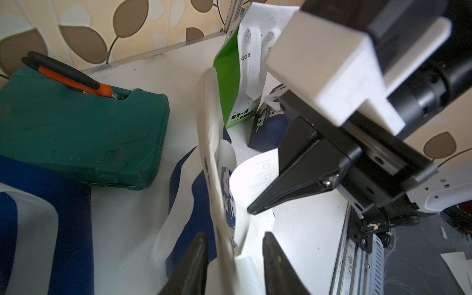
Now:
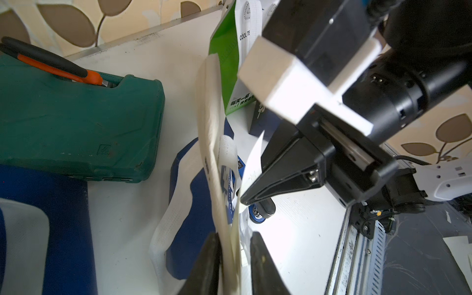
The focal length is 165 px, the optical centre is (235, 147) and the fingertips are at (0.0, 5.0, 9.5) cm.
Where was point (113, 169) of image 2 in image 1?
[118, 174]
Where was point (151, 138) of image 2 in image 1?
[155, 147]
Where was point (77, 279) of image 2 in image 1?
[79, 281]
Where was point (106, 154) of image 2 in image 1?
[112, 160]
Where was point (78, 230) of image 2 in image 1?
[82, 233]
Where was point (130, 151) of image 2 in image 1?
[135, 158]
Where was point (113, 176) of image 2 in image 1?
[117, 182]
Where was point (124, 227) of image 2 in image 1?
[124, 235]
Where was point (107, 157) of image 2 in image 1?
[113, 163]
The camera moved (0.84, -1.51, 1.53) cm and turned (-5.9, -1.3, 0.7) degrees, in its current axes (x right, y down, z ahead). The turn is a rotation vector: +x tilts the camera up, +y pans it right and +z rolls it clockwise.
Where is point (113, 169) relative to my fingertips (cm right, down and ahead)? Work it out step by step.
In image 1: (118, 174)
Lens distortion: small
Without the rotation = (118, 174) rotated by (5.9, 1.3, -0.7) degrees = (125, 158)
Disparity in x = 125 - 113 = 12 px
Pixels from centre = 125 - 235 = -110 px
Depth = (focal length * move right - pixels from centre * move ahead) / disparity = (165 * 0.84 - (-110) * 1.53) / 12 = (138.6 - (-168.3)) / 12 = 306.9 / 12 = 25.6 cm
Right of the camera ≈ -19.0 cm
Down from the camera ≈ 3.2 cm
Offset = (right, down, depth) - fingertips = (-19.0, 3.2, 25.6) - (0.0, 5.0, 9.5) = (-19.0, -1.8, 16.1) cm
Between the fingers? no
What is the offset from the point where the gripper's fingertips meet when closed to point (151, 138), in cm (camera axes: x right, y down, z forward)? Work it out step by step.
In image 1: (155, 147)
Lens distortion: small
Without the rotation = (155, 147) rotated by (5.9, 1.3, -0.7) degrees = (159, 131)
Disparity in x = 159 - 151 = 8 px, too small to triangulate
Depth ≈ 28.5 cm
Right of the camera ≈ -14.6 cm
Down from the camera ≈ -1.4 cm
Offset = (right, down, depth) - fingertips = (-14.6, -1.4, 28.5) - (0.0, 5.0, 9.5) = (-14.6, -6.4, 19.0) cm
Between the fingers? no
